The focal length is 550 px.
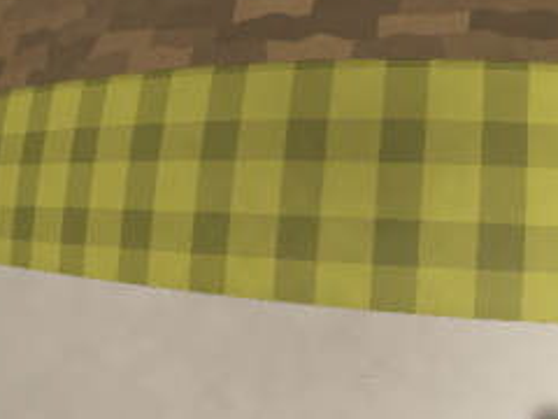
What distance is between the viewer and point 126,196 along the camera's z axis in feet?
0.747

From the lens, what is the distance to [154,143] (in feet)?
0.741

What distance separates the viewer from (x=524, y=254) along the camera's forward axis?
16.7 centimetres

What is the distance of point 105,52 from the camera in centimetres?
126.8

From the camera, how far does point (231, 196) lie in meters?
0.209

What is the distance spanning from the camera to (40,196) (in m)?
0.248

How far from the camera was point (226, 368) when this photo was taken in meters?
0.199

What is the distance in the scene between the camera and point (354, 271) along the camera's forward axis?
0.187 m
